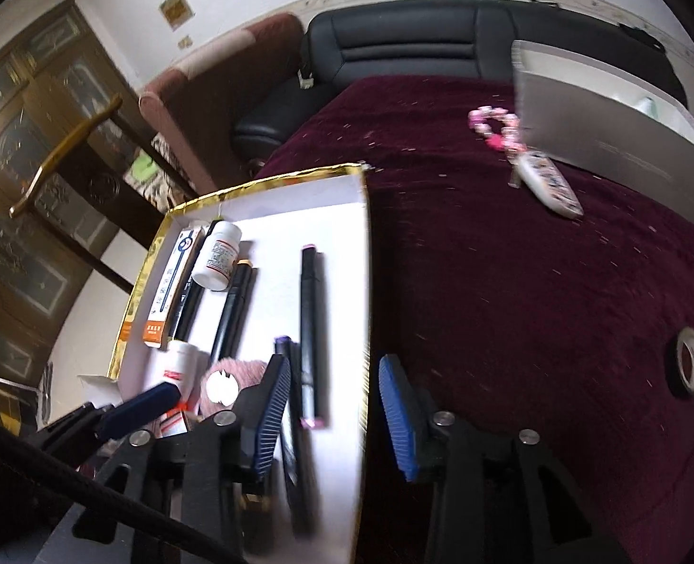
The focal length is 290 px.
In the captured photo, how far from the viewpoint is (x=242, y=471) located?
0.059 meters

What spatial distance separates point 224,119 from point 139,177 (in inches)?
42.98

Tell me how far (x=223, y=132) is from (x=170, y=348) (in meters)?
1.173

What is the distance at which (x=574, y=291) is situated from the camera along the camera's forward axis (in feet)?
0.566

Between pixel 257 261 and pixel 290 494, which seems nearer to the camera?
pixel 290 494

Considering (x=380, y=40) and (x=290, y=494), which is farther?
(x=380, y=40)

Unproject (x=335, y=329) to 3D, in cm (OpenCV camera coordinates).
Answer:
(-0.8, 3.4, 20.8)

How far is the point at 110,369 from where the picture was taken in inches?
7.54

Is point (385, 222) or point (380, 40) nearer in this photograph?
point (385, 222)

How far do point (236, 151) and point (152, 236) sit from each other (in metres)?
0.638

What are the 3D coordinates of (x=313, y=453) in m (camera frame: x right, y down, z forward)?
(-0.020, 0.110, 0.164)

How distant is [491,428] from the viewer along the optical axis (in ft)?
0.484

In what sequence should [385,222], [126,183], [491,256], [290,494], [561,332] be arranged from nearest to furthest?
[290,494] < [561,332] < [491,256] < [385,222] < [126,183]

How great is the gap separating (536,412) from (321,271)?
19.3 cm

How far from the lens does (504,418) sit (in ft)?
0.485

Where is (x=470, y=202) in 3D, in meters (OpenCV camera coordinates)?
(0.111, -0.072, 0.241)

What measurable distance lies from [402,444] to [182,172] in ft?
4.654

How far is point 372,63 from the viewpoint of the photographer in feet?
3.329

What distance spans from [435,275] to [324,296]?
0.283 feet

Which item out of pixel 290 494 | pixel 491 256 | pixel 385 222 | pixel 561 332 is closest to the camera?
pixel 290 494

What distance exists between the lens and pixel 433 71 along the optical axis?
0.925 meters

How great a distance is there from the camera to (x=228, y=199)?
278mm

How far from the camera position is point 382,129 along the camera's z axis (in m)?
0.338
